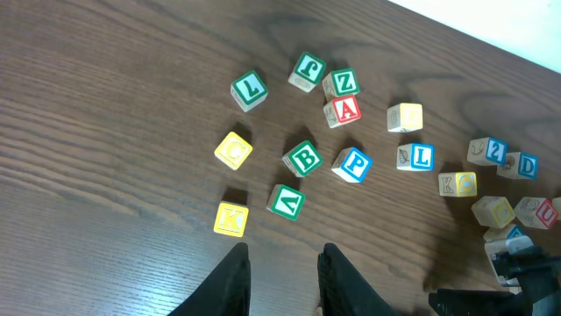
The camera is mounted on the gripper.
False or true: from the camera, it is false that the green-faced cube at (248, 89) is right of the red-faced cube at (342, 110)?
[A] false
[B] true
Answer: B
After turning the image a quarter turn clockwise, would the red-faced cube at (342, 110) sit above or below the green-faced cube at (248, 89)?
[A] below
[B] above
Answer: A
